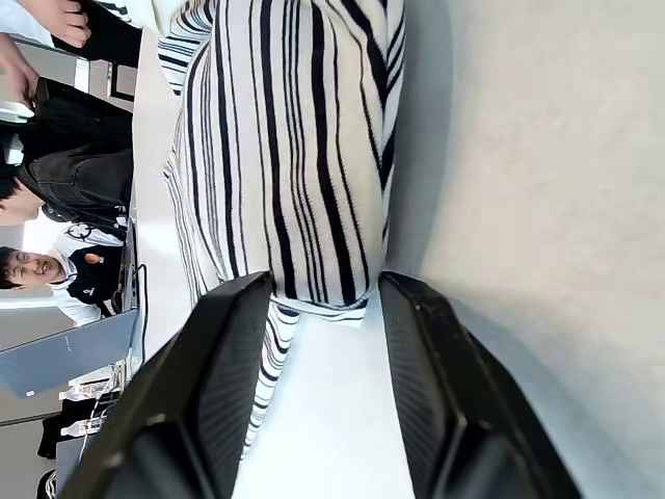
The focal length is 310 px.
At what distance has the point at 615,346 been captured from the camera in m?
0.061

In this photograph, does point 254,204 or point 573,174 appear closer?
point 573,174

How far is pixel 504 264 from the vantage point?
0.076 m

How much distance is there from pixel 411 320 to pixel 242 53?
0.118 metres

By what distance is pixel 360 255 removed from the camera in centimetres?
8.8

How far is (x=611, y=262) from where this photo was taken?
62 millimetres

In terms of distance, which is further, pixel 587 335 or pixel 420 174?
pixel 420 174

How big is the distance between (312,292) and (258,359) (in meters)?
0.025

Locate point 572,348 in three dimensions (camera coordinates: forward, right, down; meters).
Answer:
(0.067, 0.050, 0.017)

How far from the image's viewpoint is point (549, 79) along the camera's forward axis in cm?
6.9

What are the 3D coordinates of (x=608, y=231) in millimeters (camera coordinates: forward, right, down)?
(62, 54, -7)

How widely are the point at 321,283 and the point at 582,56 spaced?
7.9 centimetres

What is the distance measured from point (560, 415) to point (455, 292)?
0.113 ft

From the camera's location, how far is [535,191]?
0.234ft

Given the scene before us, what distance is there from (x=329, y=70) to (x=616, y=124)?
6.9 cm

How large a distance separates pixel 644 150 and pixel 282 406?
161 mm

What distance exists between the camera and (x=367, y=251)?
0.287 feet

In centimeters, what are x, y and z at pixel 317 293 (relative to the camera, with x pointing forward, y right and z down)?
(9.5, -0.5, 0.8)

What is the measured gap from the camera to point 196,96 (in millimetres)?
158

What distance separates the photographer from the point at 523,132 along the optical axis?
0.073 m

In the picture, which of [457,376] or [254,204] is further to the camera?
[254,204]
